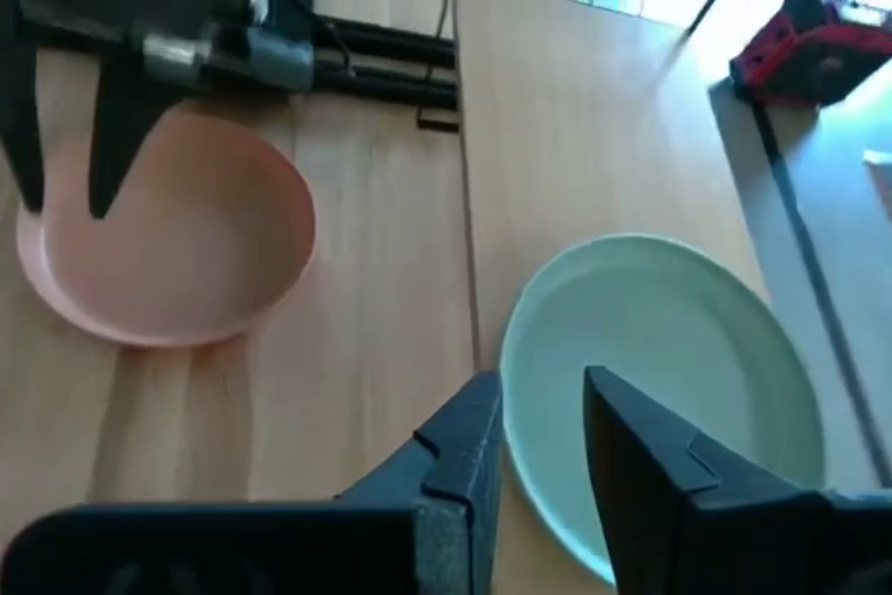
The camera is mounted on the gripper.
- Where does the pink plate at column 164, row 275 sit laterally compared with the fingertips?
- left: 24.7 cm
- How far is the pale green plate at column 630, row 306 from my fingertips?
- 20.3 cm
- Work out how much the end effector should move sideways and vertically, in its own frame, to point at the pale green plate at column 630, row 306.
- right: 6.4 cm and down: 5.5 cm
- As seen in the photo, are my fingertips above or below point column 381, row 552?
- above
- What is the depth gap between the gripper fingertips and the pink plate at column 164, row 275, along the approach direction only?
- 26.3 cm
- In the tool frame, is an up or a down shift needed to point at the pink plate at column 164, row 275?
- down
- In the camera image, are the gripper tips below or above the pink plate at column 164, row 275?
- below
